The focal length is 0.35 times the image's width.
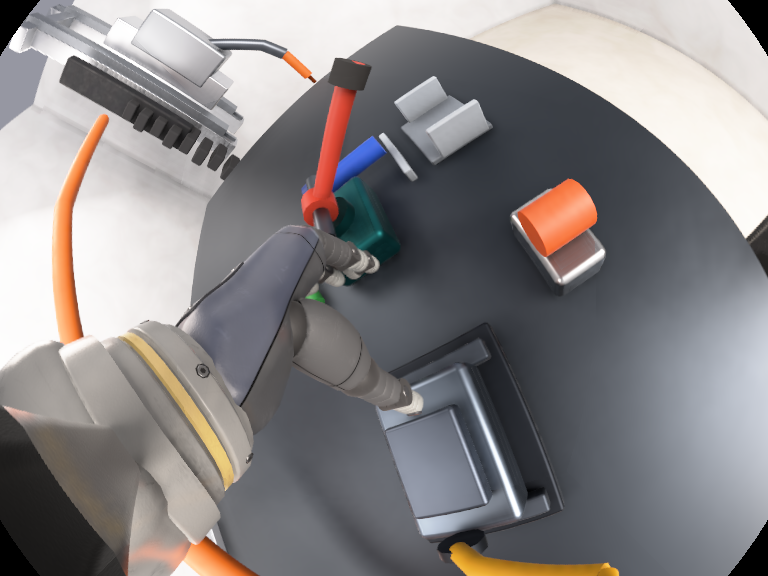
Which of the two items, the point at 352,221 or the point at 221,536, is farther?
the point at 221,536

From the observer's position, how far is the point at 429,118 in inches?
15.21

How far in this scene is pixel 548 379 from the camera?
21.0 cm

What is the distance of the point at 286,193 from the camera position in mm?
585

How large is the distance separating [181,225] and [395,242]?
2.380 metres

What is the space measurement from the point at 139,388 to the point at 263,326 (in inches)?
1.70

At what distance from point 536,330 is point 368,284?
218mm

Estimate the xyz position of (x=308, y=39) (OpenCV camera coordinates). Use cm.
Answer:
(-58.6, -192.8, 140.9)

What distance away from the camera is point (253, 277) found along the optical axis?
90 millimetres

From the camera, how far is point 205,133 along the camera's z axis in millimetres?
1027

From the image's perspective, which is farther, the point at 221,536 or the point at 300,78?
the point at 300,78

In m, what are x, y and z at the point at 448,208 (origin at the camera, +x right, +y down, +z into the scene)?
(0.082, -0.101, 0.327)

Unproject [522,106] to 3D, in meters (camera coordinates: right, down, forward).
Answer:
(0.208, -0.273, 0.305)

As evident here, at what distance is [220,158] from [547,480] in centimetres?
149.0

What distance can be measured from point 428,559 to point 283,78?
2.622 m

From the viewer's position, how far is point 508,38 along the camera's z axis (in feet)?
4.584

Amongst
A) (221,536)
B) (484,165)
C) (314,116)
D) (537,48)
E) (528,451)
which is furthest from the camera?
(537,48)

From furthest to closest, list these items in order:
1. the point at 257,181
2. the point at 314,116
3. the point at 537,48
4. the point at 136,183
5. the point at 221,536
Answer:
the point at 136,183 > the point at 537,48 > the point at 257,181 > the point at 314,116 > the point at 221,536

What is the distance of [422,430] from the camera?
17.1 cm

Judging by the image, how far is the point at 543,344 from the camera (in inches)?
8.77

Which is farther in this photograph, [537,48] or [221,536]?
[537,48]

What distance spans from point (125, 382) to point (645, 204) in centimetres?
38.7

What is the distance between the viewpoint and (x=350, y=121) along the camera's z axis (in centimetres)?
54.1
